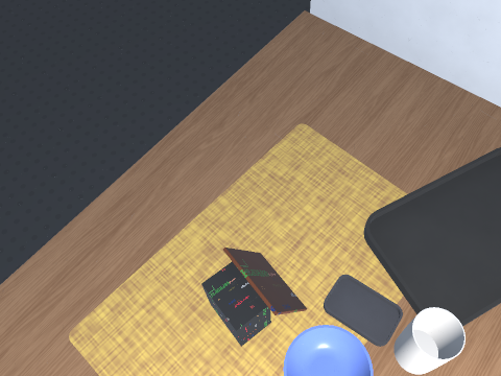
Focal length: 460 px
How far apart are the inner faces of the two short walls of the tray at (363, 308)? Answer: Around 81mm
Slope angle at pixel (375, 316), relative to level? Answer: Around 0 deg
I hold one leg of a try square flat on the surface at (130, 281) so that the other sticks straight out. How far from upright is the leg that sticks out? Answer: Around 1 deg
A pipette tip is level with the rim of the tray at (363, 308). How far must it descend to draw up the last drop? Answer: Around 8mm
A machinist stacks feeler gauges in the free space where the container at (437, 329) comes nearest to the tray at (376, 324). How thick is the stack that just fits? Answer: Around 6mm
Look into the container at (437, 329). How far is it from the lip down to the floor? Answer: Around 83mm
